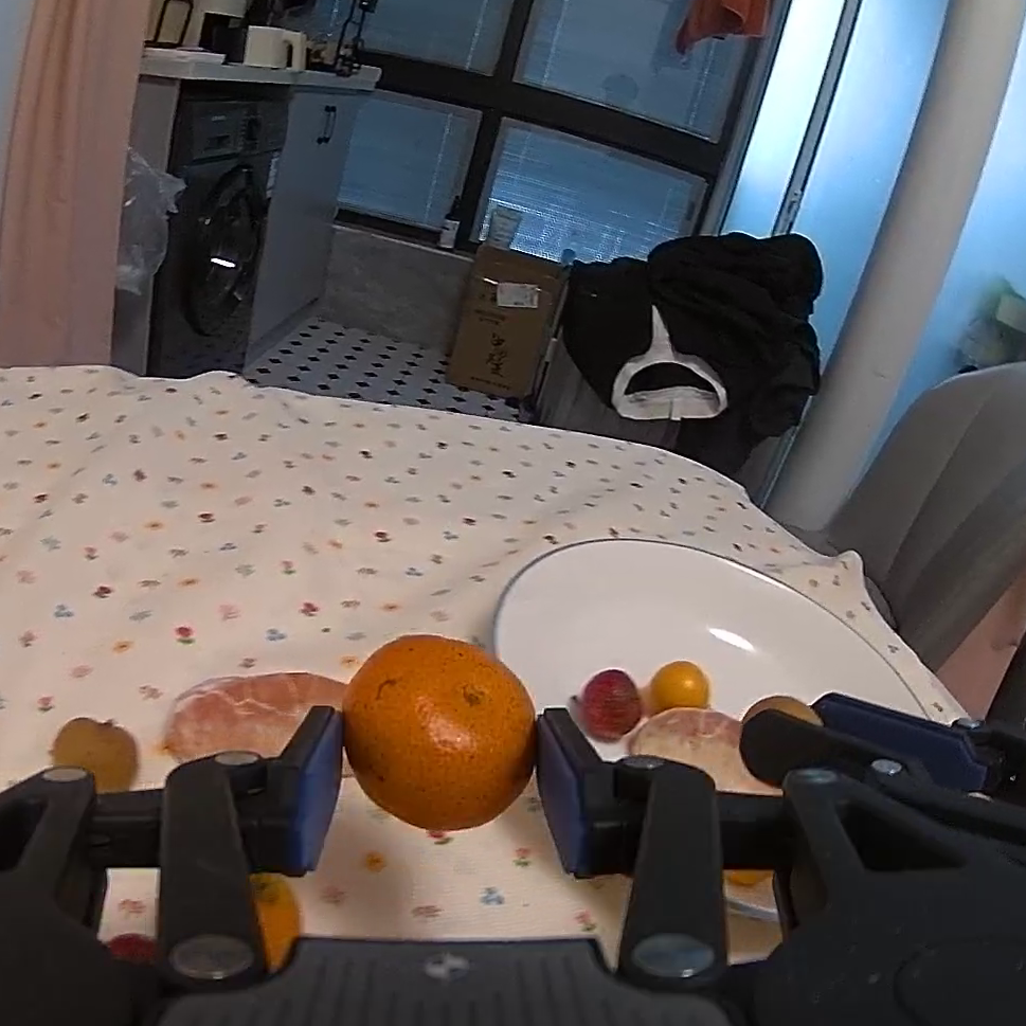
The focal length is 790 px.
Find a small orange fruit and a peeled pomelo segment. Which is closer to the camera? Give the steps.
Small orange fruit: at (436, 718), depth ≈ 14.2 cm
Peeled pomelo segment: at (253, 713), depth ≈ 25.0 cm
Comparison: 14.2 < 25.0
Answer: small orange fruit
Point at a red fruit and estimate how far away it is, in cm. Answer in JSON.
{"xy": [612, 708], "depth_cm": 28.7}
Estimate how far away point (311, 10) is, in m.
2.246
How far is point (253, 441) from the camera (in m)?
0.428
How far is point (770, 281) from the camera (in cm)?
115.4
